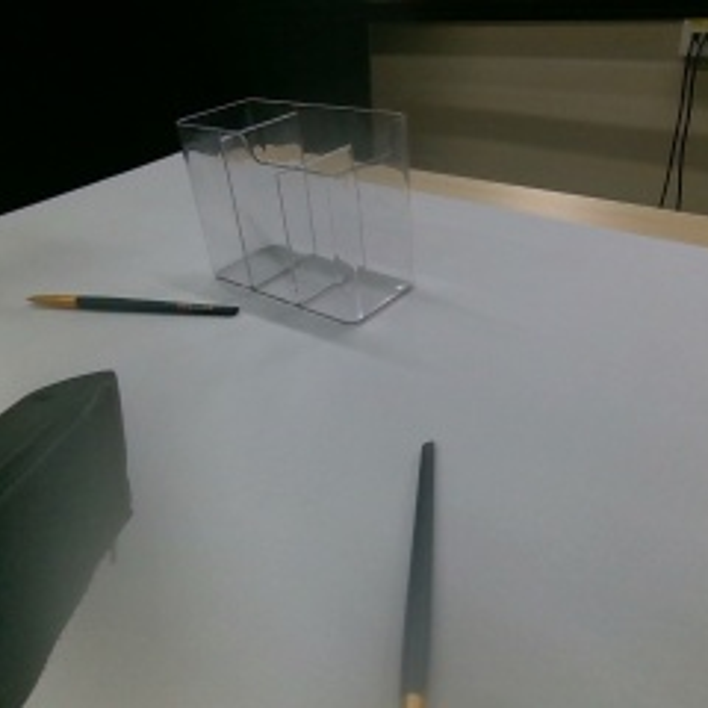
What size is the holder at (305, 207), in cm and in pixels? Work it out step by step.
Actual span: about 12.0 cm
Edge pixels: (295, 104), (295, 308)
Span in pixels = 308 - 104 = 204 px
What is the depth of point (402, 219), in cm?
35.4
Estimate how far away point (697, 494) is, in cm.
23.0
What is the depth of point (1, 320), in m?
0.398
